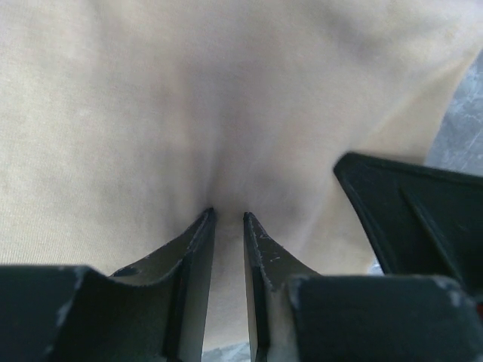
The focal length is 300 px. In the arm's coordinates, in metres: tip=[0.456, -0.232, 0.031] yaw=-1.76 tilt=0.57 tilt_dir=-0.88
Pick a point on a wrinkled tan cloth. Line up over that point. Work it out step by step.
Wrinkled tan cloth: pixel (149, 112)
Going straight down, the gripper lands at: (225, 212)
Error right in the picture ≈ -0.031 m
Error up in the picture ≈ 0.054 m
Picture right, in the arm's axes = (cos(yaw), sin(yaw)) = (cos(-1.76), sin(-1.76)) = (-0.188, -0.982)
Picture up, in the arm's axes = (-sin(yaw), cos(yaw)) = (0.982, -0.188)
Move = error right × picture right + error up × picture up = -0.031 × (-0.188, -0.982) + 0.054 × (0.982, -0.188) = (0.059, 0.020) m
Goal = tip + move = (0.456, -0.232) + (0.059, 0.020) = (0.515, -0.212) m
Length of the move = √(0.059² + 0.020²) = 0.062 m
Lined up already (within 0.02 m)? 0.062 ≥ 0.02, so no
